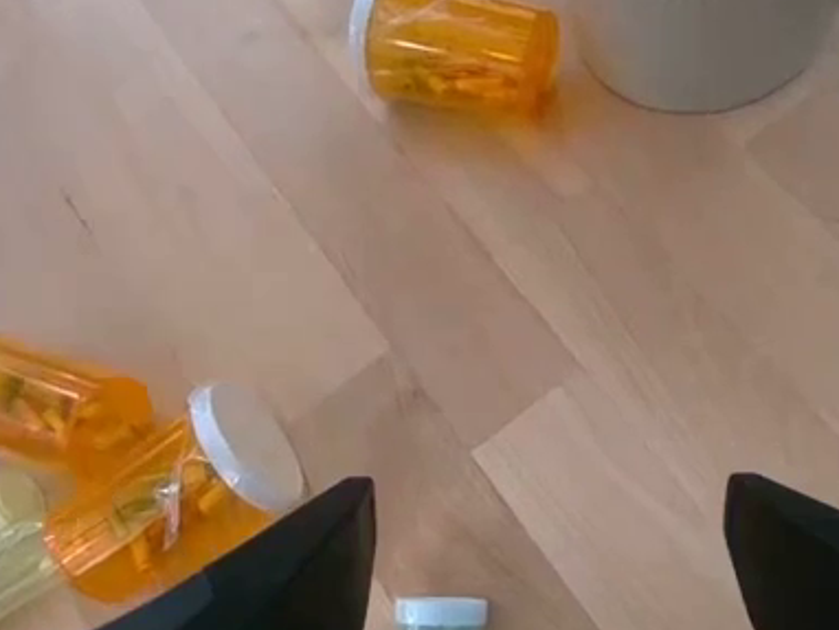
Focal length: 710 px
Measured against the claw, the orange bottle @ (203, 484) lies left.
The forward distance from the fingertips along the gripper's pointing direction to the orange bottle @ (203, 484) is nine centimetres.
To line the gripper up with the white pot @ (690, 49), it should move five centimetres right and eight centimetres up.
